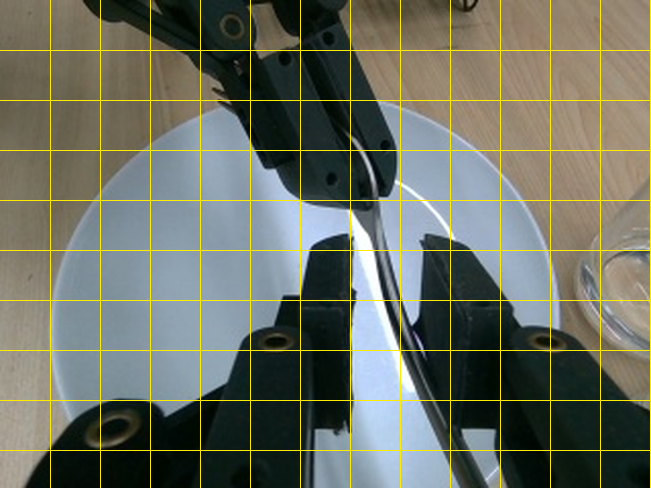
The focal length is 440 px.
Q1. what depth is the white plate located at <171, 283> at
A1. 196 mm

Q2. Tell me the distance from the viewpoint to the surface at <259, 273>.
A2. 204 mm

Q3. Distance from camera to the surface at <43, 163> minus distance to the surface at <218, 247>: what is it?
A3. 34 mm

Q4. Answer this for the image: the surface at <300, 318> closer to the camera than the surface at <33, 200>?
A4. Yes

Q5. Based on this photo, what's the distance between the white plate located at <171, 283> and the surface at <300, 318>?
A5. 135 mm

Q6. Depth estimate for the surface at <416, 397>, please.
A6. 171 mm

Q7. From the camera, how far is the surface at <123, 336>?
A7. 179 mm

